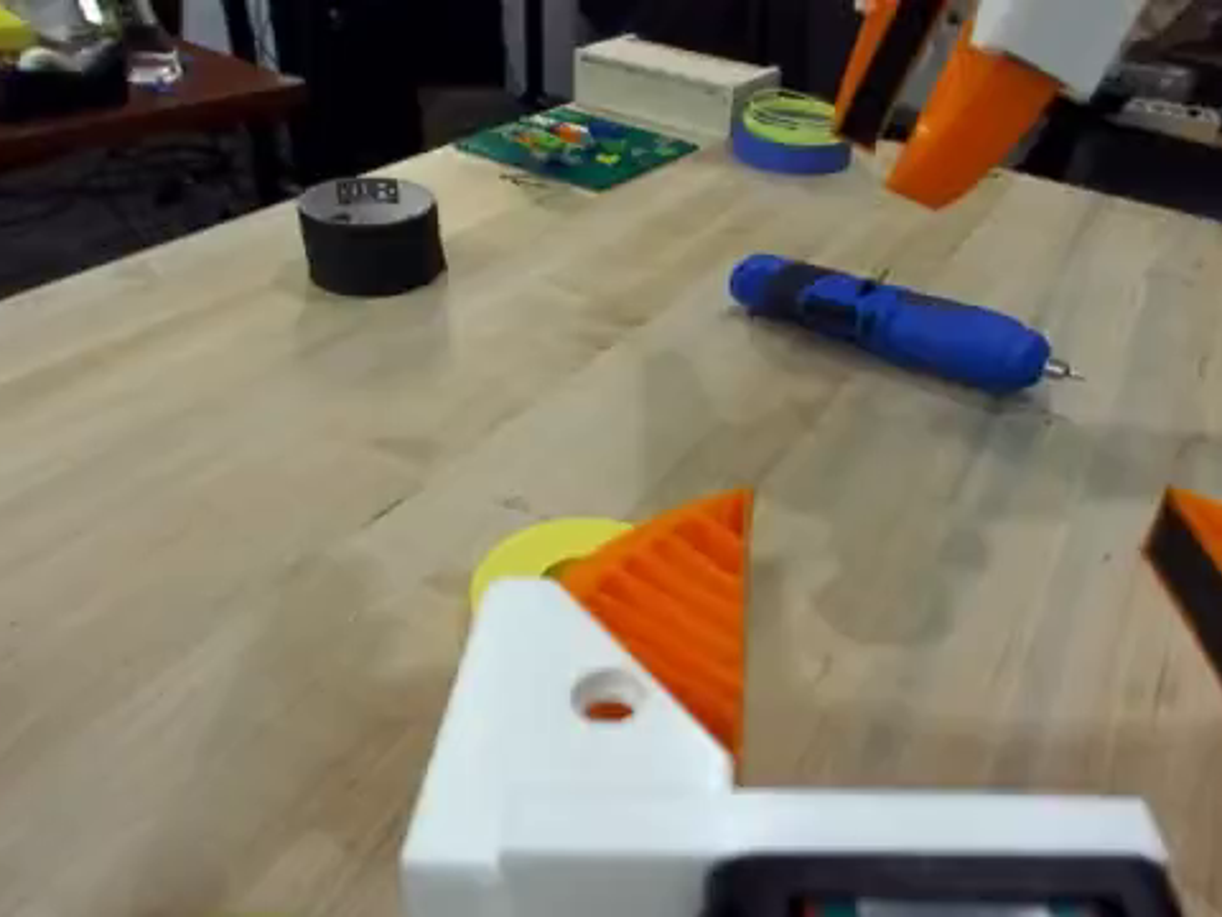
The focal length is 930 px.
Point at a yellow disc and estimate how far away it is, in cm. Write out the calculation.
Position in the image: (561, 538)
Opposite edges: (472, 580), (603, 519)
Size in pixels = sqrt((603 - 472)^2 + (580 - 519)^2) = 145 px
Real size: about 6.2 cm
Depth = focal length * real size / size in pixels = 930 * 6.2 / 145 = 39.8 cm
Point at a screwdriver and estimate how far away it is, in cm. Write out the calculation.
Position in the image: (945, 340)
Opposite edges: (731, 277), (1081, 377)
Size in pixels = sqrt((1081 - 731)^2 + (377 - 277)^2) = 364 px
Real size: about 23.3 cm
Depth = focal length * real size / size in pixels = 930 * 23.3 / 364 = 59.5 cm
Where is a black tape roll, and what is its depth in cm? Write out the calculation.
Position in the image: (372, 250)
Opposite edges: (304, 246), (440, 226)
Size in pixels = sqrt((440 - 304)^2 + (246 - 226)^2) = 137 px
Real size: about 8.2 cm
Depth = focal length * real size / size in pixels = 930 * 8.2 / 137 = 55.7 cm
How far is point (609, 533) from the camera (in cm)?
39.9
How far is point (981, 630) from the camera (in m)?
0.40
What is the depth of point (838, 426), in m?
0.52
